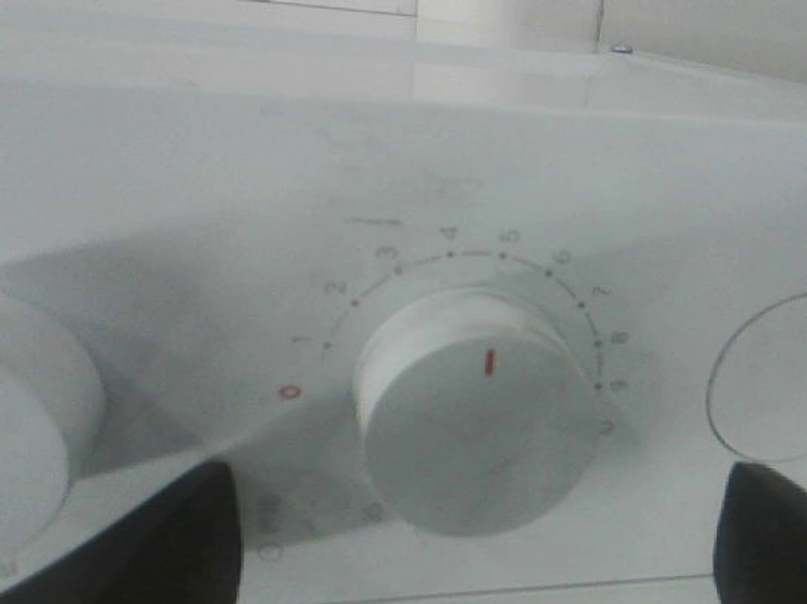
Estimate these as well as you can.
Is it accurate to tell a viewer of this photo that the white dial sits on the right side of the round button @ (798, 377)?
(A) yes
(B) no
(B)
Which would be the incorrect pick if the instruction was 'take the one on the right in this view', the round button @ (798, 377) or the white dial?
(A) the round button
(B) the white dial
(B)
